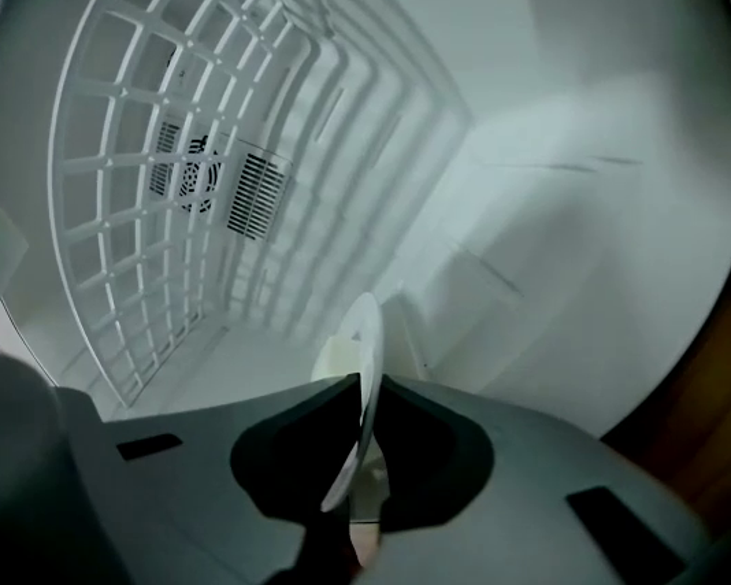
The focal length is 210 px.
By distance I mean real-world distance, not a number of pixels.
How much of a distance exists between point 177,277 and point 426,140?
36.8cm

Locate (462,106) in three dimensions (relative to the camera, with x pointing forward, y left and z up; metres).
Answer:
(0.141, -0.093, 0.174)

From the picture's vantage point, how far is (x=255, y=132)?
6.38 inches

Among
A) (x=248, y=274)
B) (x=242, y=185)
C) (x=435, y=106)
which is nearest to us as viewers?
(x=435, y=106)

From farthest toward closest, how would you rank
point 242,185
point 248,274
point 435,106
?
point 248,274 > point 242,185 > point 435,106

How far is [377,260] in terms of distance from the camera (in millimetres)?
236

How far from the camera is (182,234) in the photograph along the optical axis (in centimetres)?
21.4

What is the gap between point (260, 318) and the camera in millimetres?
280

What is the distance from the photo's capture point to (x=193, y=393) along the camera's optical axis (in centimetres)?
18.0

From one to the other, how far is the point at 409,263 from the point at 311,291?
128 mm

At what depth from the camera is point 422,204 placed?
0.664 feet

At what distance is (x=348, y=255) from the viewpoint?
23.4 cm

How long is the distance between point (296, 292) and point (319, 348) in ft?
0.320

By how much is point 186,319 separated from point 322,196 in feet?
0.735

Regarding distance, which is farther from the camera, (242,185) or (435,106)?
(242,185)

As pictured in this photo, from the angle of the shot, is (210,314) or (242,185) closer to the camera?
(242,185)

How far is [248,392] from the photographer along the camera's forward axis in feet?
0.714

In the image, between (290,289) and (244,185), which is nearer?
(244,185)

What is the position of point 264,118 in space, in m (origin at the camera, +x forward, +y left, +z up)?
(0.155, 0.103, 0.173)

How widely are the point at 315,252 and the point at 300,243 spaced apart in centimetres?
2.1

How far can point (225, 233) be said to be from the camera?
0.218 metres

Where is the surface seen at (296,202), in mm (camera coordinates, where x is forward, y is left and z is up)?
(203, 75, 96)

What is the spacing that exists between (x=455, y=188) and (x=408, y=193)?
0.051 metres
